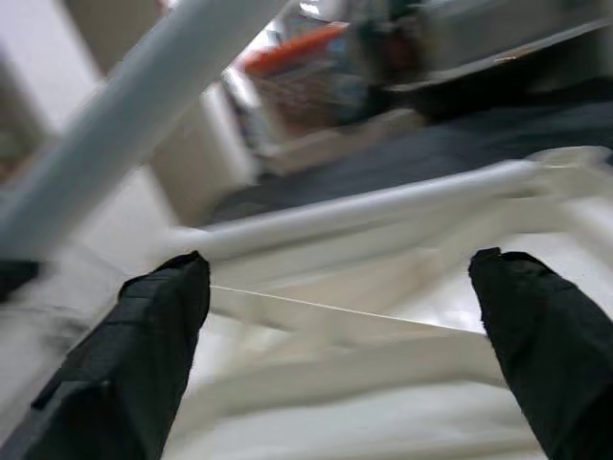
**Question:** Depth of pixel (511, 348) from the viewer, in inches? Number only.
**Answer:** 3.1

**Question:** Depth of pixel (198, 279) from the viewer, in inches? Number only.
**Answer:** 3.7

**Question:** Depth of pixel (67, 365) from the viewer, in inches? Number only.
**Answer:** 2.3

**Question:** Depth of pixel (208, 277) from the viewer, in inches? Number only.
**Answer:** 4.1

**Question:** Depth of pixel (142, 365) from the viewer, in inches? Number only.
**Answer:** 2.5

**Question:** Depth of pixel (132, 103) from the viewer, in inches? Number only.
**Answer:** 6.7

